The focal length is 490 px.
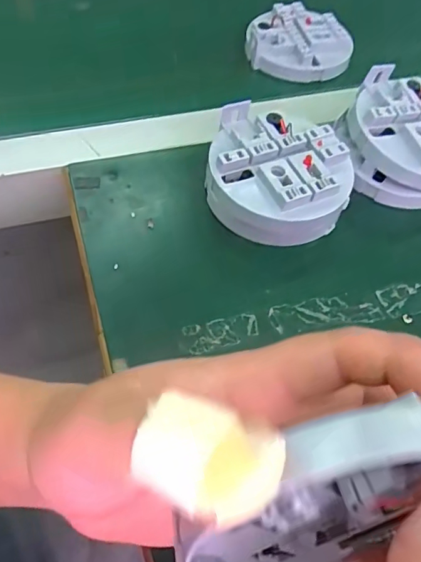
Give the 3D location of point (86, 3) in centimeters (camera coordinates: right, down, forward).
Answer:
(-20.6, -46.1, 82.2)

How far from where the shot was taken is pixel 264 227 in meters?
0.345

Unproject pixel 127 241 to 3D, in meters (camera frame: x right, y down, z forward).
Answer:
(-0.082, -0.039, 0.478)

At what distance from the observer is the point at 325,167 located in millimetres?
349

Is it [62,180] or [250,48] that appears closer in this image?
[62,180]

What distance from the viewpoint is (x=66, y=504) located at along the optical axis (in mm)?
159

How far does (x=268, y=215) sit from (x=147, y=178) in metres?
0.141

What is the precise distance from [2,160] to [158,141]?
0.122 m

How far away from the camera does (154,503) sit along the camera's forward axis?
0.160 metres

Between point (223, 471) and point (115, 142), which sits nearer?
point (223, 471)

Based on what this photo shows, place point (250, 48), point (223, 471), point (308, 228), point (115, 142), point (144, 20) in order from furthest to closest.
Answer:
point (144, 20) > point (250, 48) > point (115, 142) > point (308, 228) > point (223, 471)

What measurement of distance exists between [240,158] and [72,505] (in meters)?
0.253

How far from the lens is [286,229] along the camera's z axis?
349 mm

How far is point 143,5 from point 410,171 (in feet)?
2.228

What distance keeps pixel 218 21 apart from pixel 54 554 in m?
0.930

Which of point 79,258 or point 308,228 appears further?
point 79,258

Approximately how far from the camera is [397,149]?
1.248ft

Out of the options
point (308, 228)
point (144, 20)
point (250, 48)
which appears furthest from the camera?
point (144, 20)

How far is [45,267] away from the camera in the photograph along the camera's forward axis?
18.32 inches

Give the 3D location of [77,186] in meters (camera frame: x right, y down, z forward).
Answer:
(-0.110, -0.079, 0.404)

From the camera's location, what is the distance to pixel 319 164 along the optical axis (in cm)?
35.0

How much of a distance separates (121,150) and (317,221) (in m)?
0.165

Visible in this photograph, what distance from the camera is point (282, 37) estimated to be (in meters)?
0.489
